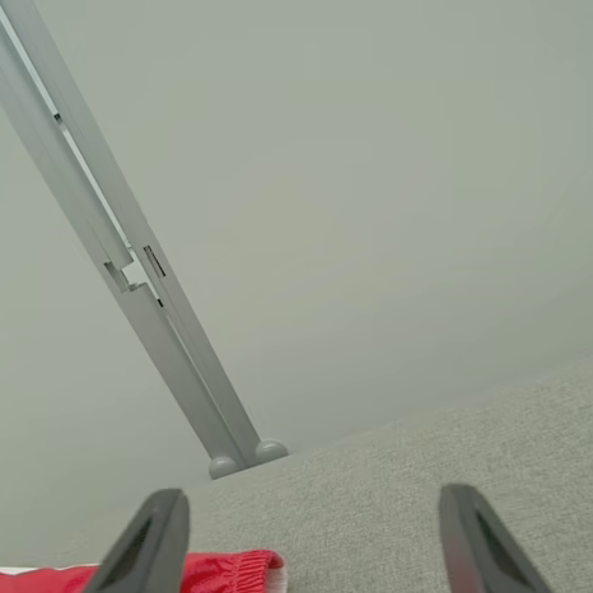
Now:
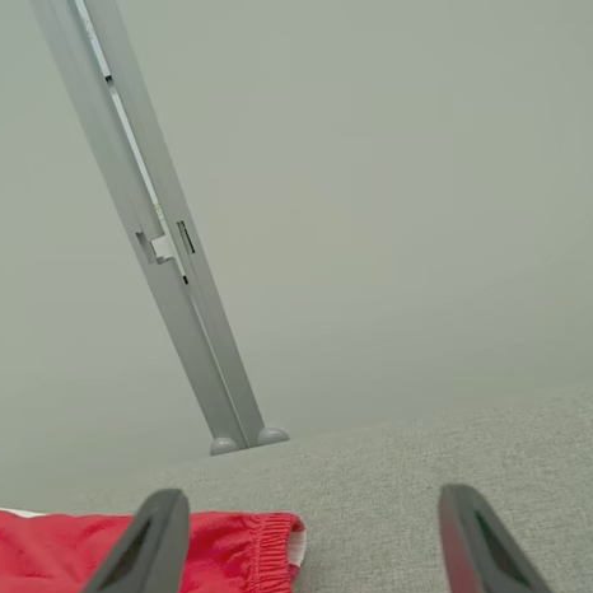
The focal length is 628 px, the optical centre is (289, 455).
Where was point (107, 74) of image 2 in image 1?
[55, 112]
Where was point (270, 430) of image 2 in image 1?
[266, 444]
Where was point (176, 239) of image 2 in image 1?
[145, 264]
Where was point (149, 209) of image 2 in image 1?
[114, 237]
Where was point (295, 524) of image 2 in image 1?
[273, 561]
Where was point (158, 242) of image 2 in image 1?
[128, 269]
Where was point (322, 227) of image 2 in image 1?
[290, 233]
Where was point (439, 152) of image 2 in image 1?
[399, 140]
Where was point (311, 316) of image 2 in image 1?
[292, 324]
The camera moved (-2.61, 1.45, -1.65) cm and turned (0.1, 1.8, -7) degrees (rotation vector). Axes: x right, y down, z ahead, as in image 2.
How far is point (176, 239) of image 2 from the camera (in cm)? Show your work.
In image 1: (145, 264)
Lens distortion: small
With the camera's turn undone = (145, 264) rotated by (-0.1, -1.8, 7) degrees = (149, 246)
Disparity in x = 149 - 176 = -27 px
Pixels from centre = 149 - 289 = -140 px
Depth = (focal length · move right - pixels from centre · move ahead) / disparity = (628 · (-2.61) - (-140) · (-1.65)) / (-27) = (-1639.08 - 231) / (-27) = -1870.08 / (-27) = 69.3 cm
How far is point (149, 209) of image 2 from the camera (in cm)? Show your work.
In image 1: (114, 237)
Lens distortion: small
With the camera's turn undone = (114, 237) rotated by (-0.1, -1.8, 7) degrees = (121, 215)
Disparity in x = 121 - 149 = -28 px
Pixels from centre = 121 - 289 = -168 px
Depth = (focal length · move right - pixels from centre · move ahead) / disparity = (628 · (-2.61) - (-168) · (-1.65)) / (-28) = (-1639.08 - 277.2) / (-28) = -1916.28 / (-28) = 68.4 cm
